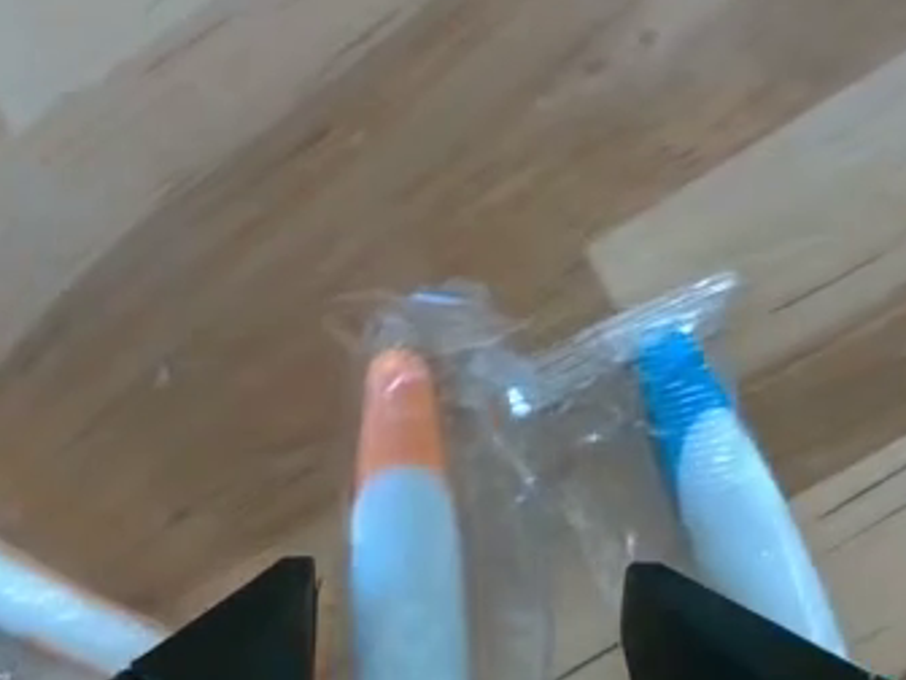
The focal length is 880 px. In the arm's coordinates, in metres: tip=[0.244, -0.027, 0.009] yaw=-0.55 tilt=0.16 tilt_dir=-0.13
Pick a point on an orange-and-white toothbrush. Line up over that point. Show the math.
Orange-and-white toothbrush: pixel (403, 570)
Spot straight below the gripper: (465, 606)
Error right in the picture ≈ -0.008 m
Error up in the picture ≈ 0.006 m
Picture right, in the arm's axes = (cos(yaw), sin(yaw)) = (cos(-0.55), sin(-0.55)) = (0.853, -0.523)
Picture up, in the arm's axes = (-sin(yaw), cos(yaw)) = (0.523, 0.853)
Move = error right × picture right + error up × picture up = -0.008 × (0.853, -0.523) + 0.006 × (0.523, 0.853) = (-0.004, 0.009) m
New position = tip + move = (0.244, -0.027) + (-0.004, 0.009) = (0.240, -0.018) m
Length of the move = √((-0.004)² + 0.009²) = 0.010 m
Lined up already (within 0.02 m)? 0.010 < 0.02, so yes
